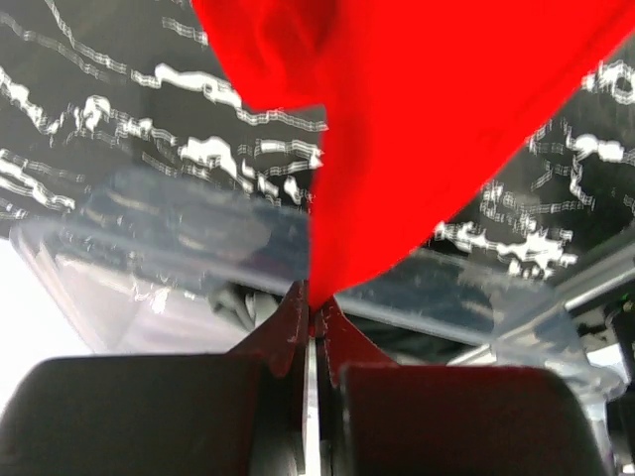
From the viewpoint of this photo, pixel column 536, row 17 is 16.6cm away.
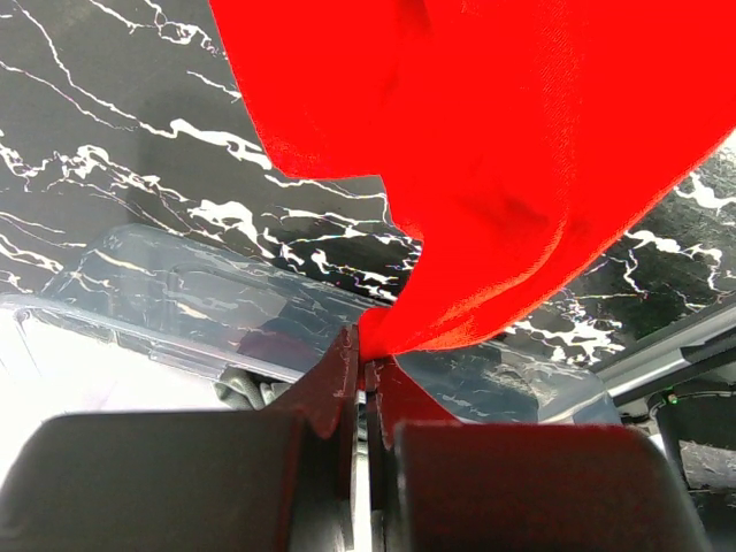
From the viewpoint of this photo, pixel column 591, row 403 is 35.5cm away.
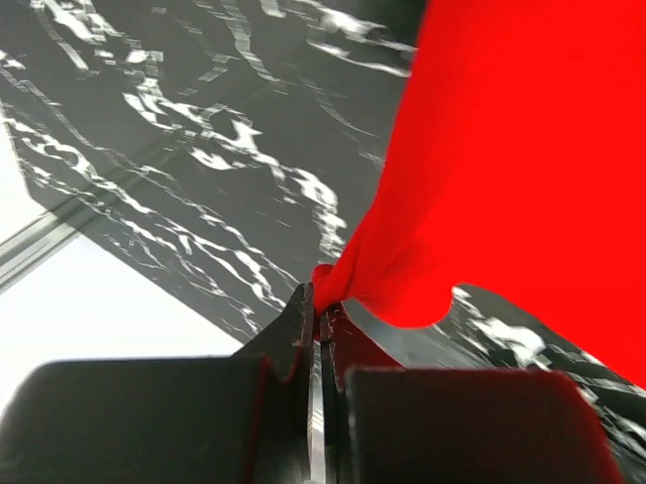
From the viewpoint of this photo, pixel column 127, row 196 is 32.6cm away.
